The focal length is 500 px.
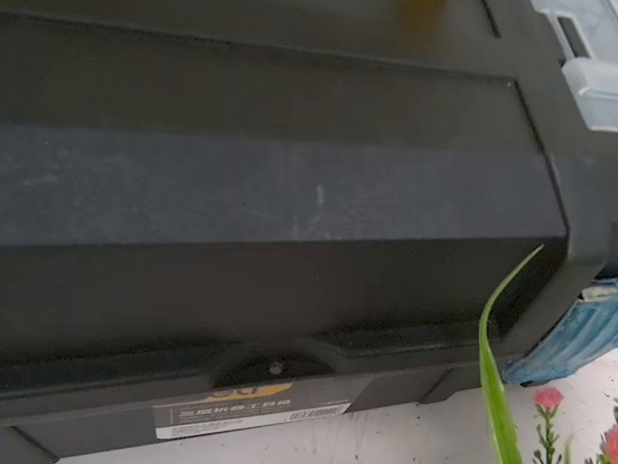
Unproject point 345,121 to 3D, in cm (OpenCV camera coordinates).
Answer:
(1.0, -2.6, 13.3)

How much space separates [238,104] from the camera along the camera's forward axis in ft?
0.430

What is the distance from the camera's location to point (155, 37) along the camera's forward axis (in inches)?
5.46

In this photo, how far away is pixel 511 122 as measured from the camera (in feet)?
0.467

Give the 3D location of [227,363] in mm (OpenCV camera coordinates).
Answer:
(-24, 39, 166)

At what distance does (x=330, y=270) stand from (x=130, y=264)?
45 mm

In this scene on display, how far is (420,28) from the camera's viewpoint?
6.19 inches

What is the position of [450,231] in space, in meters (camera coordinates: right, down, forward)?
(0.038, -0.001, 0.131)

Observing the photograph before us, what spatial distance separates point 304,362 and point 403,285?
0.048 meters

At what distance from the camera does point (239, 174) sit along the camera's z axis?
0.411ft

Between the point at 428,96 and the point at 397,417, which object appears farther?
the point at 397,417

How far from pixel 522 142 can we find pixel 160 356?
0.400 feet

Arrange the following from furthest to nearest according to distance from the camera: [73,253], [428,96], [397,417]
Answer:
[397,417] → [428,96] → [73,253]

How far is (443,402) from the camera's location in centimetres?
27.9

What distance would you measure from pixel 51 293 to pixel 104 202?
0.027 m

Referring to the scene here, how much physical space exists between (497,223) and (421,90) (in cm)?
4.1

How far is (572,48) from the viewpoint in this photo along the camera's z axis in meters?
0.167

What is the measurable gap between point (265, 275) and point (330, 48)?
2.36 inches

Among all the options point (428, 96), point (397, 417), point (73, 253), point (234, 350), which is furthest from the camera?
point (397, 417)

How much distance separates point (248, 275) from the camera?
136 mm

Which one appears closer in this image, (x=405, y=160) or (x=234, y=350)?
(x=405, y=160)

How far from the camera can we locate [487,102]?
0.477 ft

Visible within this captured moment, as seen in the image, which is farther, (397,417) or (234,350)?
(397,417)
